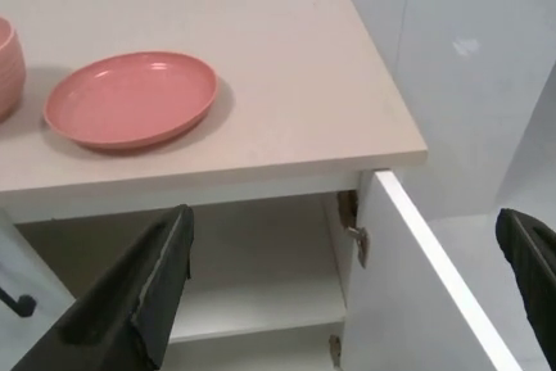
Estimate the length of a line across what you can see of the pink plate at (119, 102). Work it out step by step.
Actual size ≈ 16.9 cm
Endpoints: (45, 115), (216, 87)
Apparent size = √((216 − 45)² + (115 − 87)²) = 173 px
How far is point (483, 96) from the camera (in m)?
1.099
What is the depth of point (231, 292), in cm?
73.1
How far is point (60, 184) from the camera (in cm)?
37.2
